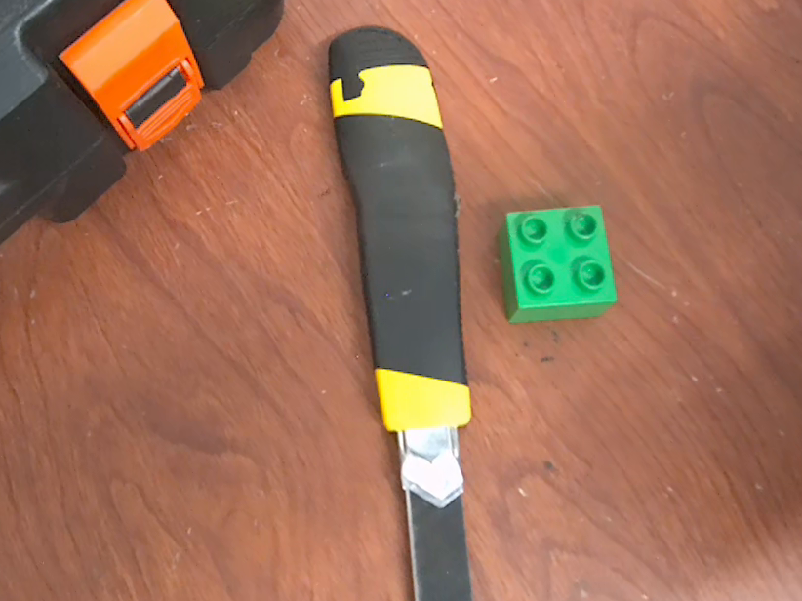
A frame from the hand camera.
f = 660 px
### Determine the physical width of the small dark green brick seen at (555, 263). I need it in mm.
35 mm

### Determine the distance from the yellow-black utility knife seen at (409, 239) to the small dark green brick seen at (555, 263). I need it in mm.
49 mm

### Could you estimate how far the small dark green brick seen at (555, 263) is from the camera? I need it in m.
0.218 m

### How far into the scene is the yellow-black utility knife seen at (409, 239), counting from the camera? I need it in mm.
226 mm

